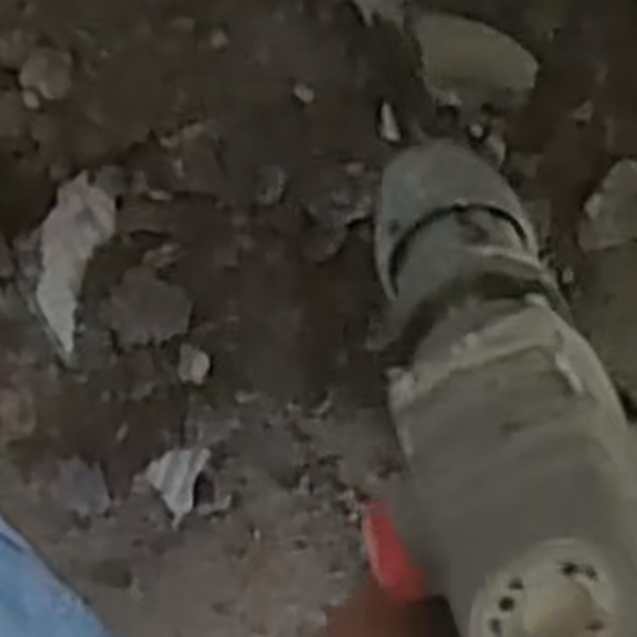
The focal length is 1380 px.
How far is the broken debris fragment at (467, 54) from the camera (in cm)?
66.7
